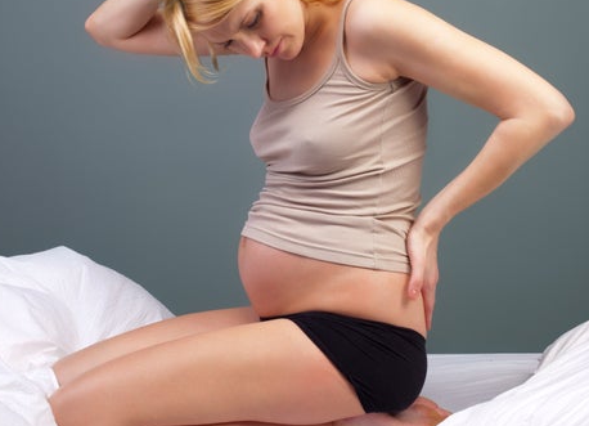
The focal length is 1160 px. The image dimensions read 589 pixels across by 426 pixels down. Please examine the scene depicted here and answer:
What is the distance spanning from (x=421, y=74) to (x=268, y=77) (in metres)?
0.32

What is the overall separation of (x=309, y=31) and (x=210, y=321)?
23.9 inches

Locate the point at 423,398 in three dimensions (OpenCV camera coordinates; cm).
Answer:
(25, 36, 226)

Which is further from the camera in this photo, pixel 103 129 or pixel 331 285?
pixel 103 129

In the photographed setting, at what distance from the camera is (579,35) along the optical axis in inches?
142

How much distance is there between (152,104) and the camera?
3.74 metres

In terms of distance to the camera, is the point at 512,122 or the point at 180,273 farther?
the point at 180,273

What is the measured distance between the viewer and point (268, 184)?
7.02 ft

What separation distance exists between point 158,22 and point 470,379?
101cm

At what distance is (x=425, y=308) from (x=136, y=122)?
1885 millimetres

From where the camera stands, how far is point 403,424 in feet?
6.88

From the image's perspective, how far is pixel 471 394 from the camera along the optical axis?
95.9 inches

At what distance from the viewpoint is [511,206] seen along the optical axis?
3.72 m

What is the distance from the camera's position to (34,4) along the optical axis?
3731 mm

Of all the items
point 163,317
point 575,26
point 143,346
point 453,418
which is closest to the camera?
point 453,418

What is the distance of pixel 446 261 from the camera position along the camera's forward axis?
376 centimetres

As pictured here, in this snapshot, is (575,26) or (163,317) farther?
(575,26)

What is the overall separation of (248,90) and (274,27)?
5.91ft

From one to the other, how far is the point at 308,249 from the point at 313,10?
0.42 metres

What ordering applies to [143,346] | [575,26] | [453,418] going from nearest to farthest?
[453,418] → [143,346] → [575,26]

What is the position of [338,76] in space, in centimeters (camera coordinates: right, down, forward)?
(8, -23, 199)

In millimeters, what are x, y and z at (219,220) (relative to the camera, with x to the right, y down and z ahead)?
(-246, 25, 3789)

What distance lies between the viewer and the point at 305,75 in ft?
6.66
